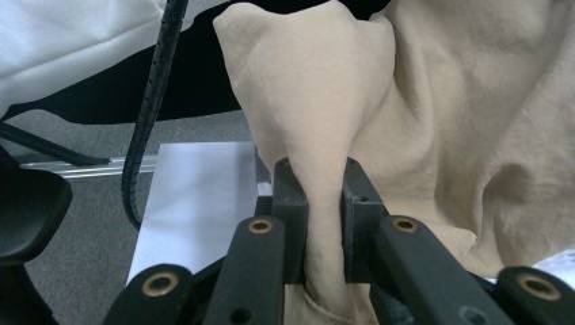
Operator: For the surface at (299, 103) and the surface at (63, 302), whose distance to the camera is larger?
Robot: the surface at (63, 302)
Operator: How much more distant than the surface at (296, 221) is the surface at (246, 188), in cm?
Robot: 22.1 cm
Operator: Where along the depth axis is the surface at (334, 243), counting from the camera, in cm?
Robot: 8.3 cm
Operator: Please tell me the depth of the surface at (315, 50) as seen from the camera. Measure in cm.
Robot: 10.0 cm
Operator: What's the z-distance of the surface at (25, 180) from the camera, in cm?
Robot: 26.3 cm
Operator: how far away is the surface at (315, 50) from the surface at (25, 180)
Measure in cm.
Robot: 29.9 cm
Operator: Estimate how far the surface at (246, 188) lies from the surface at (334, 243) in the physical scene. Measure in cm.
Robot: 22.6 cm
